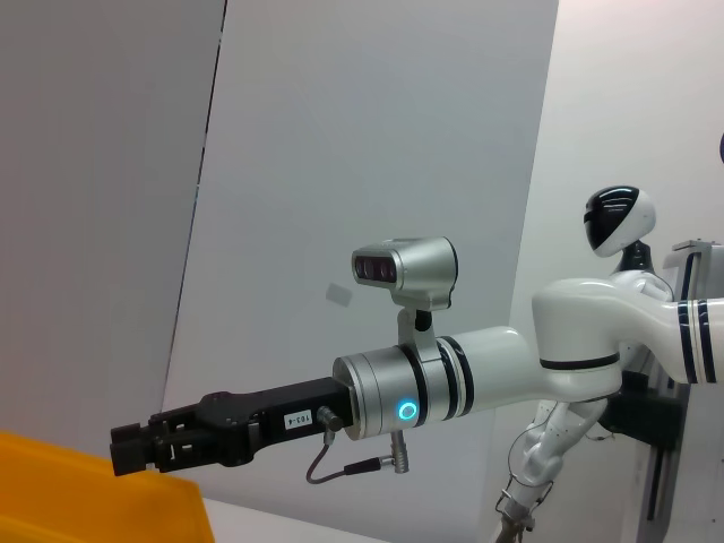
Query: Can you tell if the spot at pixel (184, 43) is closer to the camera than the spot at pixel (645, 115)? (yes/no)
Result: Yes
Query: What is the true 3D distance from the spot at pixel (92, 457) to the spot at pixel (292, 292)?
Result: Around 36.4 centimetres
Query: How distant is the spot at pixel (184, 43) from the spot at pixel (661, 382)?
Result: Around 173.6 centimetres
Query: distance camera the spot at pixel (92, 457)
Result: Around 51.0 centimetres
